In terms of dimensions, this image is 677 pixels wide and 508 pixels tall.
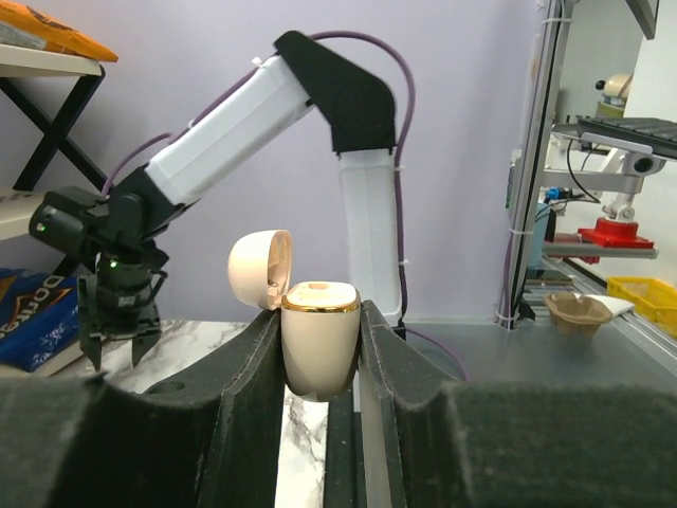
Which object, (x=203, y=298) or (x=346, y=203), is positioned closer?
(x=346, y=203)

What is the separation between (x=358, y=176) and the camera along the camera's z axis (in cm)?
40.0

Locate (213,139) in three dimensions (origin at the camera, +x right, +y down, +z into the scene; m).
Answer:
(-0.126, -0.118, 0.405)

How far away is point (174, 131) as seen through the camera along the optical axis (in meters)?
0.71

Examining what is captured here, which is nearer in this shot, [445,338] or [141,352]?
[141,352]

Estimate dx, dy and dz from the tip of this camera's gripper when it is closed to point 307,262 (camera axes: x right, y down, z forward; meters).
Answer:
(-0.058, -0.011, 0.636)

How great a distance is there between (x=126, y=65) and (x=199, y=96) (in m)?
0.13

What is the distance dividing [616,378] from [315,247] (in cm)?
53.4

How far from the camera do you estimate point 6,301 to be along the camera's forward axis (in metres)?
0.56

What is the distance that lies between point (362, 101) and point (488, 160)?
42.1 cm

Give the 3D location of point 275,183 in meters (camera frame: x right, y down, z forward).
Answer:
(-0.117, -0.134, 0.737)

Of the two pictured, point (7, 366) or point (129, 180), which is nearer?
point (129, 180)

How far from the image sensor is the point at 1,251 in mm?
777

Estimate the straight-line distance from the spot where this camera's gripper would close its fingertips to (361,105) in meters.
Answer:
0.27

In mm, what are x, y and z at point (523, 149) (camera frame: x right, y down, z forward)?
(304, -183, 689)

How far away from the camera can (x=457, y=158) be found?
0.72 meters

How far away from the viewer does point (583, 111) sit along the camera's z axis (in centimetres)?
323.1

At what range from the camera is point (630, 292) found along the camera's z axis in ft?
7.99

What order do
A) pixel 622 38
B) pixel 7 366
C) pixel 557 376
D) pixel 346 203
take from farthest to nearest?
1. pixel 622 38
2. pixel 557 376
3. pixel 7 366
4. pixel 346 203

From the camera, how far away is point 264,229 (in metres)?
0.77

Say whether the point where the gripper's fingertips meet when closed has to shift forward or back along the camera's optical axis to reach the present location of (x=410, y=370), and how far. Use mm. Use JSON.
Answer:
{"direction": "back", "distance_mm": 68}

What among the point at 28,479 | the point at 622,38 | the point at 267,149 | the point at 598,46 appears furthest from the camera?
the point at 598,46

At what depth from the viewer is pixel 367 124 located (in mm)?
375

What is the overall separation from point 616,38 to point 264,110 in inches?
138.61

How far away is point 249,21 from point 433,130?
0.34 meters

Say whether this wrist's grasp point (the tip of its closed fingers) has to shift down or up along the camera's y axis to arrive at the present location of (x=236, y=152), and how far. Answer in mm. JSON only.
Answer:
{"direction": "up", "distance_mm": 124}

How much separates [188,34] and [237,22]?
0.08 m
